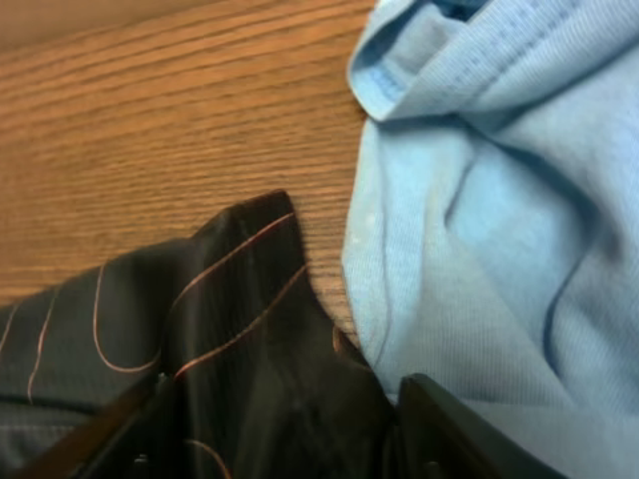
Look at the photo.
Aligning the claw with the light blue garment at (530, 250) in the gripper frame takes 5.9 centimeters to the right and 2.6 centimeters up.
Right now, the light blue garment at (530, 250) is 6.7 centimeters from the gripper tips.
